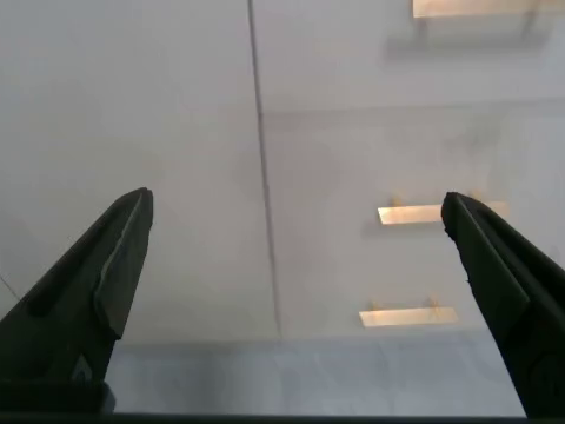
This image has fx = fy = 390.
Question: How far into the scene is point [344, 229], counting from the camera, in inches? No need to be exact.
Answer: Roughly 21 in.

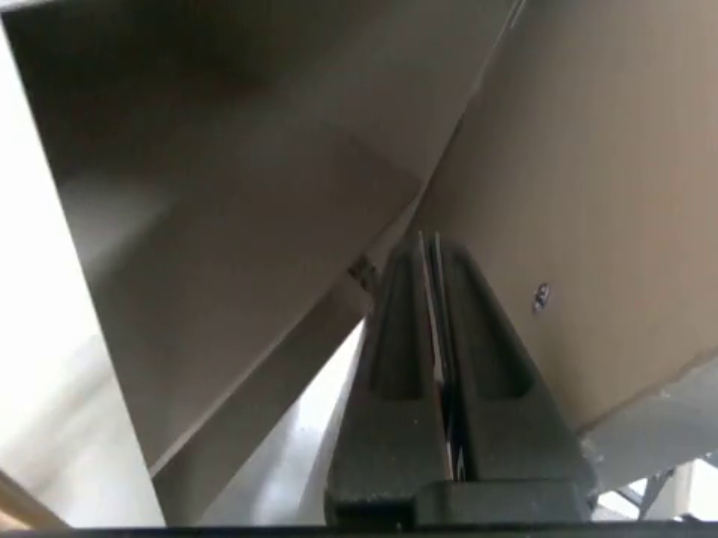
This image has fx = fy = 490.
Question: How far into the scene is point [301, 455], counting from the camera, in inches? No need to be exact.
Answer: Roughly 28 in.

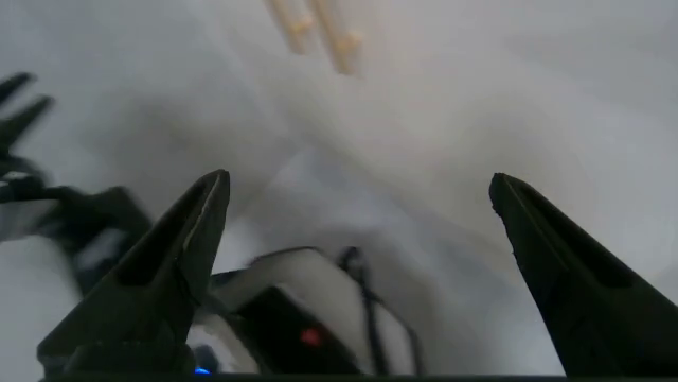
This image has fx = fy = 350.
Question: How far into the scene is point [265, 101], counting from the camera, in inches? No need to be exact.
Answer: Roughly 35 in.

